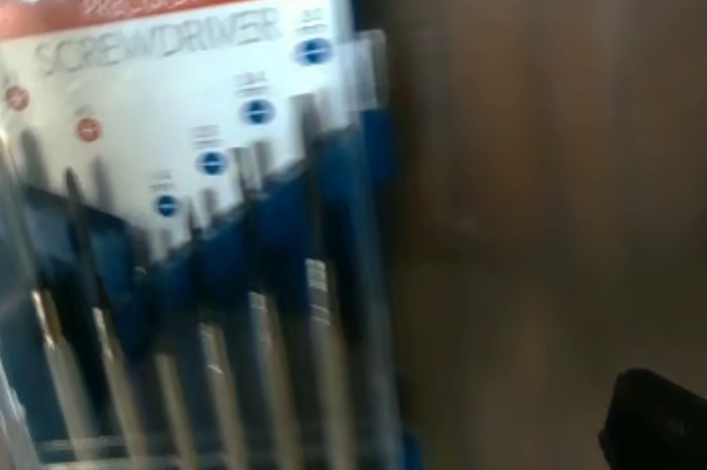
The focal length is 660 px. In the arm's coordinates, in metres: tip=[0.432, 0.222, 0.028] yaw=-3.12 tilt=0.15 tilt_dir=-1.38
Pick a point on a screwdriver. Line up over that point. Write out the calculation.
Screwdriver: pixel (112, 347)
Going straight down, the gripper lands at: (290, 342)
Offset right in the picture ~ -0.033 m
Offset up in the picture ~ -0.002 m
Picture right, in the arm's axes = (cos(yaw), sin(yaw)) = (cos(-3.12), sin(-3.12)) = (-1.000, -0.022)
Picture up, in the arm's axes = (-sin(yaw), cos(yaw)) = (0.022, -1.000)
Move = offset right * picture right + offset up * picture up = -0.033 * (-1.000, -0.022) + (-0.002) * (0.022, -1.000) = (0.033, 0.003) m
Goal = tip + move = (0.432, 0.222) + (0.033, 0.003) = (0.465, 0.225) m
Length of the move = sqrt(0.033**2 + 0.003**2) = 0.033 m
Already lined up (within 0.02 m)? 0.033 >= 0.02, so no
